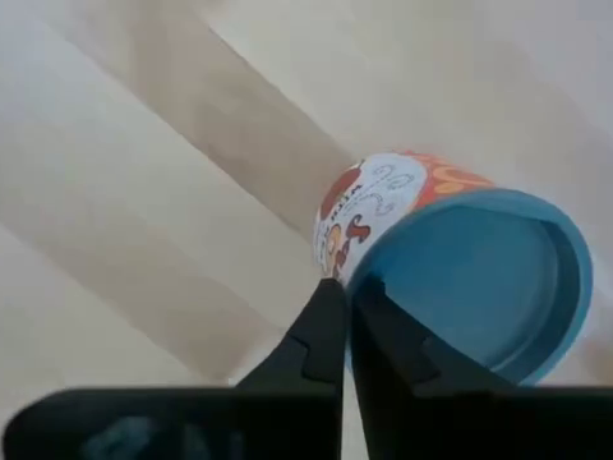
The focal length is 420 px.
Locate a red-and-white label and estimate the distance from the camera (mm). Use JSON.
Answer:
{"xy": [390, 189], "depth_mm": 113}

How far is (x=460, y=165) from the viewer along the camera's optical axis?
0.681 feet

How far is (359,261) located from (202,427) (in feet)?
0.223

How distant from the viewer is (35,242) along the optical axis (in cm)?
20.6

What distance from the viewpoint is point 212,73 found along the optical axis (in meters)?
0.195

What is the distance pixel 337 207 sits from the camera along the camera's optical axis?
0.425 ft

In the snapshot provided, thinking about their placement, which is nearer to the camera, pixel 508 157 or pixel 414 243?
pixel 414 243

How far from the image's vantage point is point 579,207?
0.214 metres

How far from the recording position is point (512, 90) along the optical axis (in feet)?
0.661

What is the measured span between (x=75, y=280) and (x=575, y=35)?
10.91 inches

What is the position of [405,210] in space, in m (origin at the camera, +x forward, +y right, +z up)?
(0.100, 0.024, 0.005)

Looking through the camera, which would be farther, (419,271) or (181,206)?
(181,206)

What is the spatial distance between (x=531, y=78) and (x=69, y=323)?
0.265 m

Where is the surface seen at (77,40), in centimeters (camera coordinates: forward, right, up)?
(19.0, -10.6, 8.8)

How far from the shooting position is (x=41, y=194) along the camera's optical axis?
202 millimetres

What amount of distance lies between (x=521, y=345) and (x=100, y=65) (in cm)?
20.8

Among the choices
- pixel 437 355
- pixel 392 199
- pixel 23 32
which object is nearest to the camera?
pixel 437 355

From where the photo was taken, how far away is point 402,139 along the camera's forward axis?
0.204 metres
